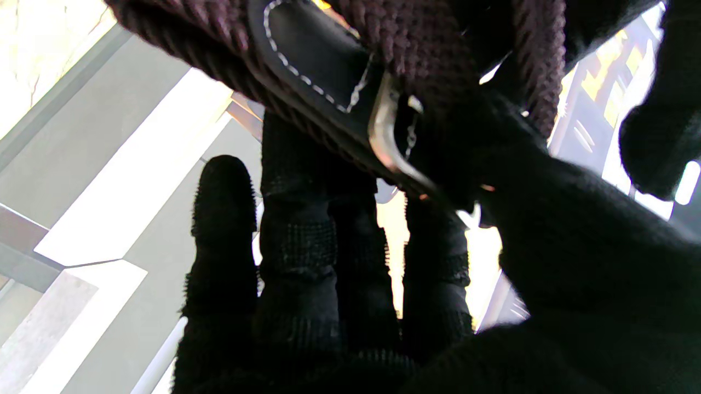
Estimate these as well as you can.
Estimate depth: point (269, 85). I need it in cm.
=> ~6.9 centimeters
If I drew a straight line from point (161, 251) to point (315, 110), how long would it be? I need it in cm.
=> ~33.9 centimeters
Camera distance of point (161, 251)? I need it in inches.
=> ~13.1 inches
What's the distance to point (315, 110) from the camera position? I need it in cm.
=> ~7.3 centimeters
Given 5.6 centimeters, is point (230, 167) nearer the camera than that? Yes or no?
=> no
